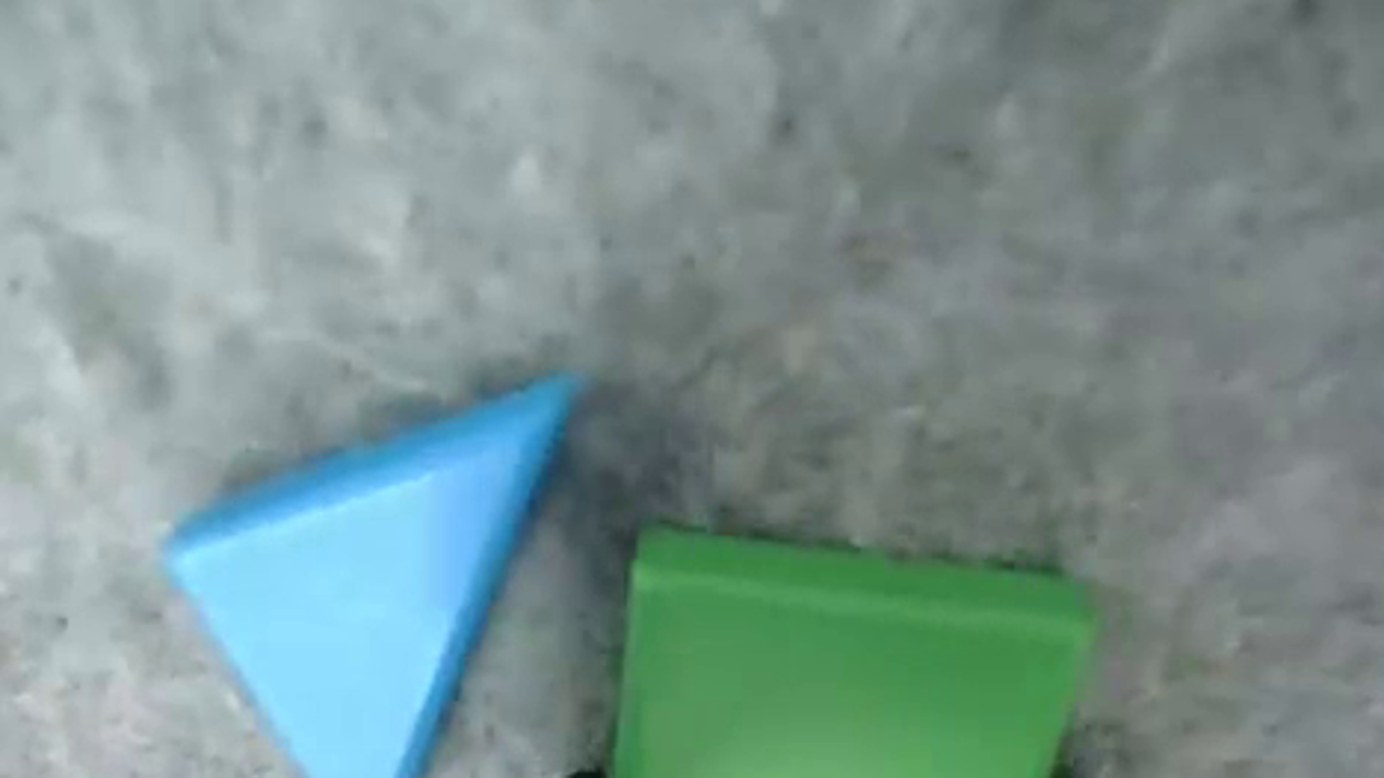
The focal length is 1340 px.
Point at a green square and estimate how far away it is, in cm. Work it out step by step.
Pixel: (850, 705)
Opposite edges: (617, 711), (1058, 763)
Apparent size = √((1058 - 617)² + (763 - 711)²) = 444 px
Real size ≈ 3.5 cm
Depth = focal length × real size / apparent size = 1340 × 3.5 / 444 = 10.6 cm
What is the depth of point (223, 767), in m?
0.12
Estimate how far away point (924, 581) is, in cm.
10.2
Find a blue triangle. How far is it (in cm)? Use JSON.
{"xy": [365, 590], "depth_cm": 10.2}
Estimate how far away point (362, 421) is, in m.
0.10
